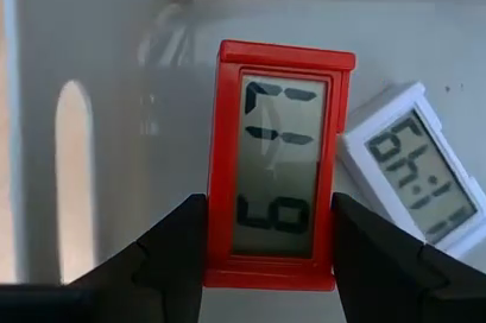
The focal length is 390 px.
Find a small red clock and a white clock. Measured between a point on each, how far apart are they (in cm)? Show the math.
Small red clock: pixel (281, 164), depth ≈ 9.7 cm
White clock: pixel (420, 184), depth ≈ 14.3 cm
Difference in the image plane ≈ 5.9 cm
Depth difference = 14.3 − 9.7 = 4.6 cm
Distance = √(difference in the image plane² + depth difference²) = √(5.9² + 4.6²) = 7.5 cm
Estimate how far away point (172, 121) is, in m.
0.137
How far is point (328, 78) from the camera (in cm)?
9.8
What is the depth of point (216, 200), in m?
0.097
